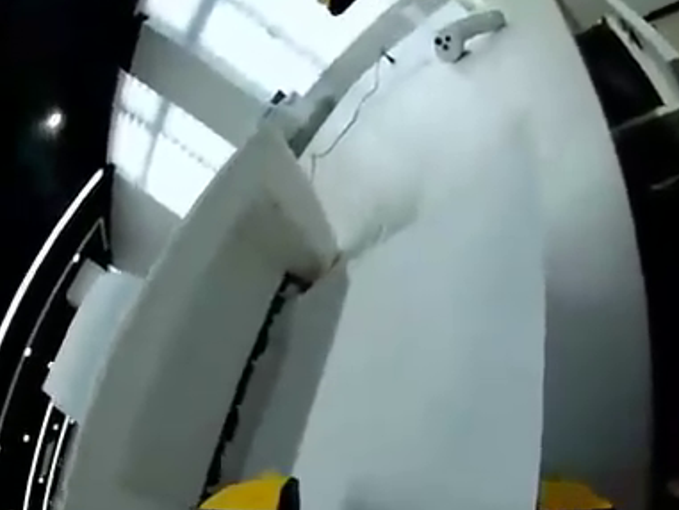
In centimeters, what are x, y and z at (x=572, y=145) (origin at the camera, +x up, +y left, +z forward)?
(7.1, -13.5, 18.7)

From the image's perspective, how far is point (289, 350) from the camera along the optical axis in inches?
11.65

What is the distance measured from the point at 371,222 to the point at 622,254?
273 millimetres

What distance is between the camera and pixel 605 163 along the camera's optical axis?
158 millimetres

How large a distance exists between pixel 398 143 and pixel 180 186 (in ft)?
13.41

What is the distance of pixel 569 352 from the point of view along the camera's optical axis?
0.396 feet

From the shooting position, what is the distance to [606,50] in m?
0.36

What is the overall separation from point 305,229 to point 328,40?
2.43m

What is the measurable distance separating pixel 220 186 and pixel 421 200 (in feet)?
0.54

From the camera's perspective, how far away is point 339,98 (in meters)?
2.61

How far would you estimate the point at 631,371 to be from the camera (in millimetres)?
93

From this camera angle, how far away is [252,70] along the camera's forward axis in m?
2.63

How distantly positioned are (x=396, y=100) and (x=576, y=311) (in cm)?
63.2

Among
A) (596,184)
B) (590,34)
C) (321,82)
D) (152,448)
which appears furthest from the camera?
(321,82)

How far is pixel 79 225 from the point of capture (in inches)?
175.87

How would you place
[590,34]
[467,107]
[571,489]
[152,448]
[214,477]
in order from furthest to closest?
1. [590,34]
2. [467,107]
3. [214,477]
4. [152,448]
5. [571,489]

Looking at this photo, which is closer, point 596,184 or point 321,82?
point 596,184

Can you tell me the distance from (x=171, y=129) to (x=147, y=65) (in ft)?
2.48

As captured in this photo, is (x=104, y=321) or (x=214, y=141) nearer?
(x=104, y=321)

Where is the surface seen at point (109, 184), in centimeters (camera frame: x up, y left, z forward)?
(106.5, 319.1, 442.4)

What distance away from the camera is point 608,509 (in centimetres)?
5.9

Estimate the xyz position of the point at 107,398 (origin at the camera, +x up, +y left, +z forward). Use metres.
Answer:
(-0.075, 0.139, 0.177)

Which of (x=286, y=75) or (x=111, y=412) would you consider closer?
(x=111, y=412)
